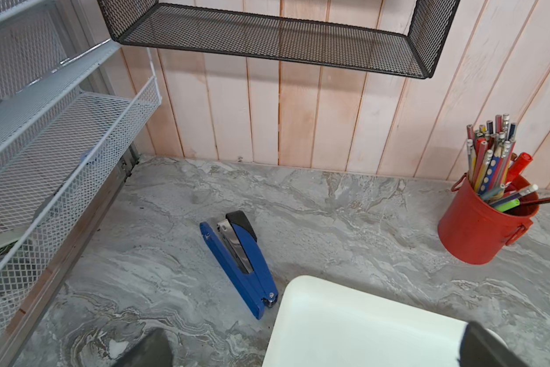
Query: If you measured the blue stapler at (239, 255) with a tape, what would you get along its longest side? Give it in mm. No need to be exact. Tell me briefly.
Result: Roughly 138 millimetres at its longest.
Query: please estimate depth for the smooth white tray at (362, 354)
Give it in mm. No need to be exact. Tell me briefly.
Result: The smooth white tray at (362, 354) sits about 349 millimetres away.
Query: What depth would a depth sensor at the camera report for the blue stapler at (239, 255)? Give it in mm. No need to be exact. Tell me briefly.
Result: Roughly 400 millimetres.
